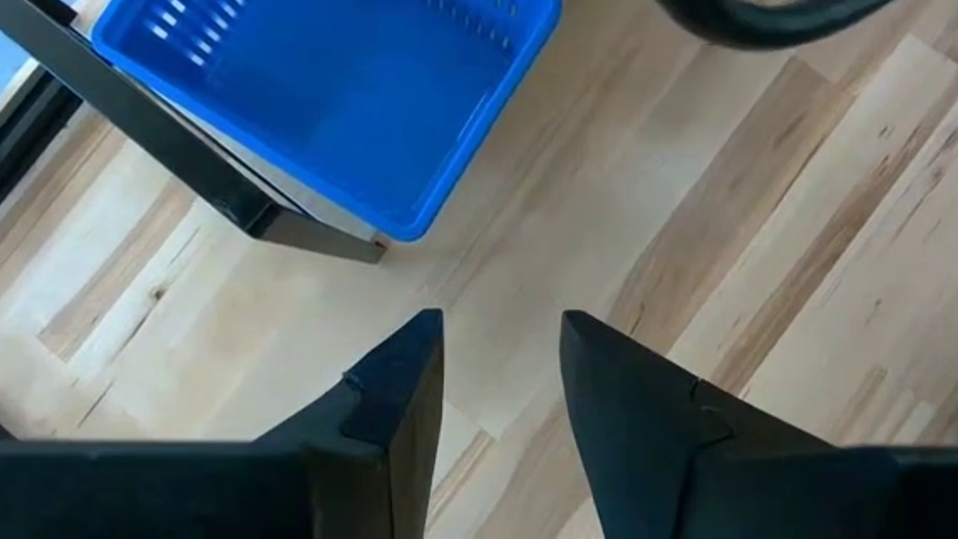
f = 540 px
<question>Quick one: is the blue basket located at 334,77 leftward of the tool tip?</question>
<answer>yes</answer>
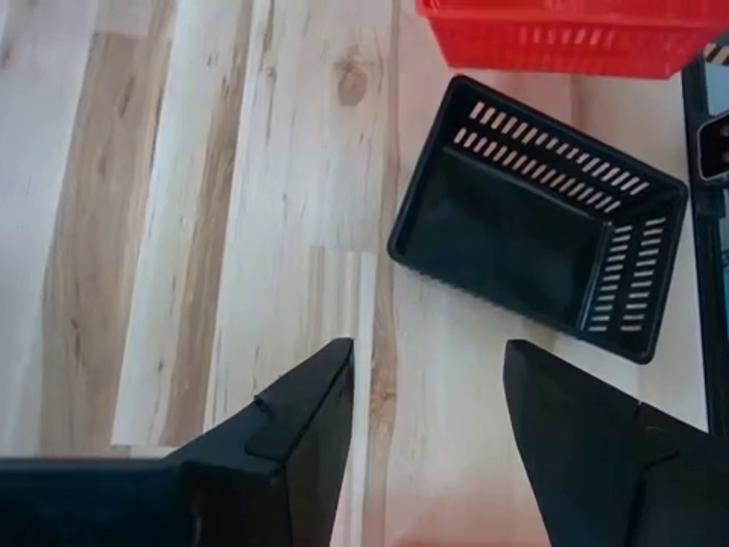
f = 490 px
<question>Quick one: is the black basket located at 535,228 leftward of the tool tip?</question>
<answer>no</answer>
